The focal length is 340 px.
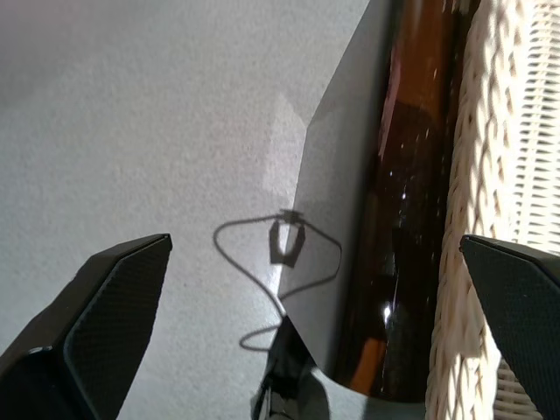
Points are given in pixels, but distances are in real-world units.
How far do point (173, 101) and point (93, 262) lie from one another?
56.8 centimetres

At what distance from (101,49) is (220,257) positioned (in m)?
0.44

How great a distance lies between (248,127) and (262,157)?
5.9 cm

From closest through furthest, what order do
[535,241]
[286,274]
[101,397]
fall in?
1. [101,397]
2. [535,241]
3. [286,274]

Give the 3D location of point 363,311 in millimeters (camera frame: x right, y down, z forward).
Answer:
(46, 52, 183)

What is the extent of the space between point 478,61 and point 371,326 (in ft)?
0.45

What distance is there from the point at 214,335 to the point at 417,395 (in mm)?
430

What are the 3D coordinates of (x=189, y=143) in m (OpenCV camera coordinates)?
(-0.150, -0.118, 0.585)

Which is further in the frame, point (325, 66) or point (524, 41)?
point (325, 66)

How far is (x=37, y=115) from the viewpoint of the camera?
619mm

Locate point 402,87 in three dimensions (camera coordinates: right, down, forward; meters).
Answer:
(0.069, -0.070, 0.189)

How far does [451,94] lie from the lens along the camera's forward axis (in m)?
0.18

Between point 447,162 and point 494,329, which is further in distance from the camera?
point 447,162

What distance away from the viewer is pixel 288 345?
0.53 m

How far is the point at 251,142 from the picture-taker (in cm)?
57.6

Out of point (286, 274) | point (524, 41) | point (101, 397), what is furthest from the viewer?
point (286, 274)

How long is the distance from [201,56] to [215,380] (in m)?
0.55

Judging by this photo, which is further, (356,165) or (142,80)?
(142,80)

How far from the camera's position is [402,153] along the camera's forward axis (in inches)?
7.19

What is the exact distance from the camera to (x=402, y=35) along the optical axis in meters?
0.19

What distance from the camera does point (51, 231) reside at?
590mm

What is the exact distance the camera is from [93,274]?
8.0 cm

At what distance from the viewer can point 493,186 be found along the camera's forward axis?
13.5 centimetres
